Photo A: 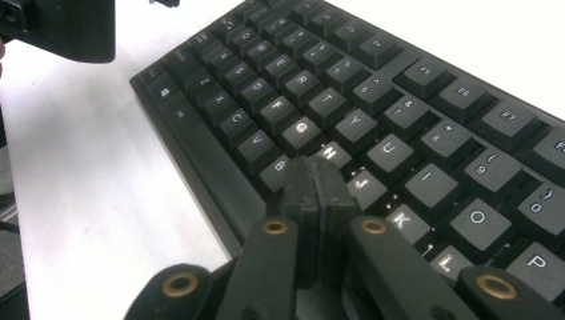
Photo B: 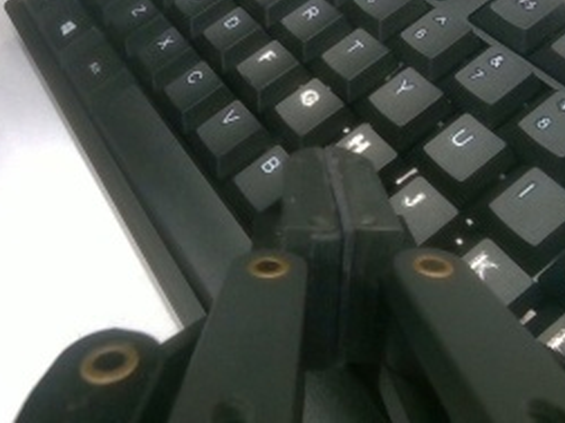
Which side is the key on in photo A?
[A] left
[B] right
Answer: B
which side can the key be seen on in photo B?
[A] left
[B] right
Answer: B
